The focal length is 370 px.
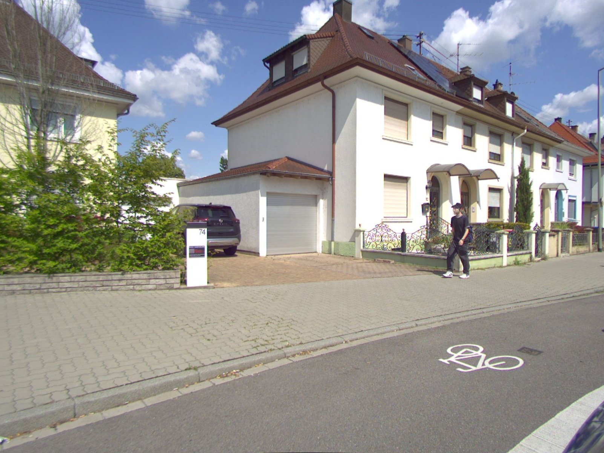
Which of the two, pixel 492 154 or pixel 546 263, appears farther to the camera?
pixel 492 154

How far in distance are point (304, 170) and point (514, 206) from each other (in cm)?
1385

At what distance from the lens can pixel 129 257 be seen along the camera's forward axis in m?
6.67

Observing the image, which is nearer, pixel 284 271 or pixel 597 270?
pixel 284 271

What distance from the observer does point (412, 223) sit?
14820mm

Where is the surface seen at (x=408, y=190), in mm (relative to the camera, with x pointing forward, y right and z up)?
(14804, 4231, 1385)

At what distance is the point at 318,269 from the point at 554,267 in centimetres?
709

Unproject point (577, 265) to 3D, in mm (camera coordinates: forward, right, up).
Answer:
(11238, 8363, -1148)

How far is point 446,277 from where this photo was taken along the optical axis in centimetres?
895

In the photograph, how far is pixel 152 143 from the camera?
21.6ft

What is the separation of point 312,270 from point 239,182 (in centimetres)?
533

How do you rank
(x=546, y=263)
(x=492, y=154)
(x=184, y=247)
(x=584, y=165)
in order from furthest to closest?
(x=584, y=165), (x=492, y=154), (x=546, y=263), (x=184, y=247)

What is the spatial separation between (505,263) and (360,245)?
4388mm

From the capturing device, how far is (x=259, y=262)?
35.6 feet

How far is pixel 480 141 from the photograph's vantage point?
713 inches

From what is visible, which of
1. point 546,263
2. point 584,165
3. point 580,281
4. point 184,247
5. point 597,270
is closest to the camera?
point 184,247

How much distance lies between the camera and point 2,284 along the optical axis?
6093mm

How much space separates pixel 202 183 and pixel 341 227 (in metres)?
6.56

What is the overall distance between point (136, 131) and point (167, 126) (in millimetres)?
707

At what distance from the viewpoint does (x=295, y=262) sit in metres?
11.0

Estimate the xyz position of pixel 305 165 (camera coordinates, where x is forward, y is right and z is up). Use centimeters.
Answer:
(1440, 12, 224)

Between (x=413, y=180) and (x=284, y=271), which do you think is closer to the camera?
(x=284, y=271)

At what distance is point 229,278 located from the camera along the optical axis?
8.09m
